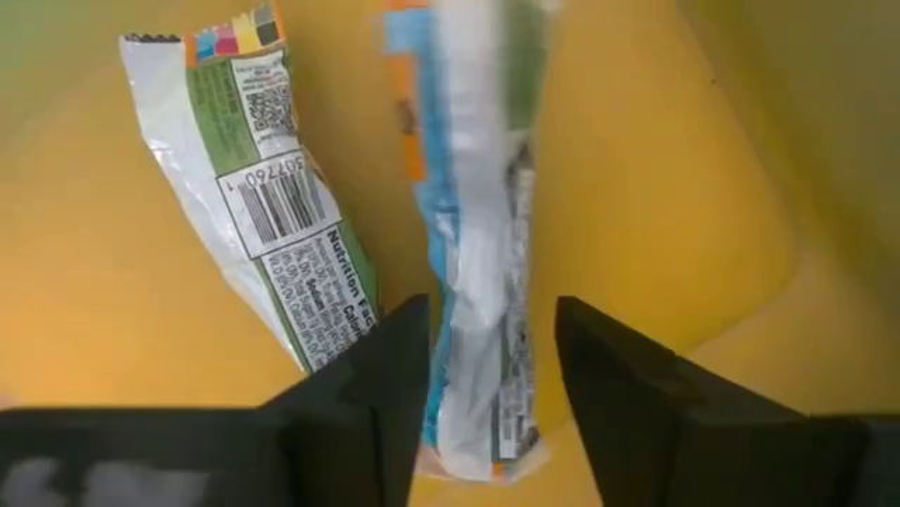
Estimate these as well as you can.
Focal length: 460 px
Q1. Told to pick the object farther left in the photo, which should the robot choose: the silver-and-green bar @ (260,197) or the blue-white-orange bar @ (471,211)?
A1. The silver-and-green bar.

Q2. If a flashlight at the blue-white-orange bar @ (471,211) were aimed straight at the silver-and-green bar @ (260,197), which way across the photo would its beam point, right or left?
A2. Left.

